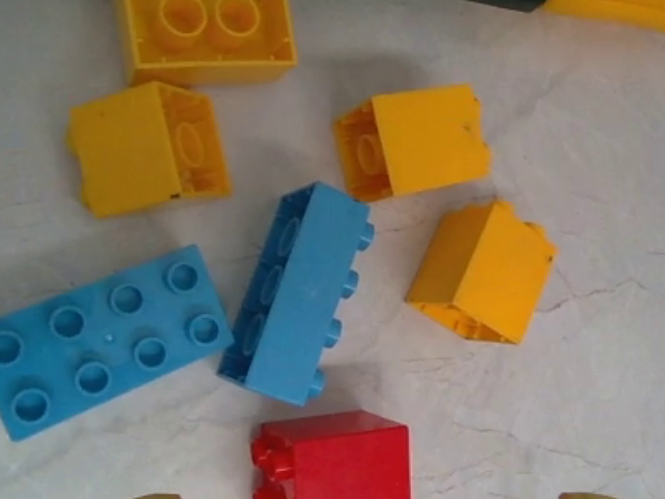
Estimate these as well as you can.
**depth check: the surface at [170, 290] beyond the surface at [296, 83]?**
No

**What's the as-the-crow-flies distance from the surface at [177, 145] to the red lego at [331, 478], in cm? Leave out the unit.**
10.5

**What depth does the camera see the surface at [127, 39] at, in cm? Leave out the unit.**
18.8

**For my depth test, please say which of the red lego at [331, 478] and the surface at [517, 443] is the farther object.**
surface at [517, 443]

**Between the surface at [55, 83] and the surface at [640, 245], what's closest to the camera?**
surface at [55, 83]

**What's the range from the camera to the surface at [177, 145], in cm? Leave out the unit.**
18.5

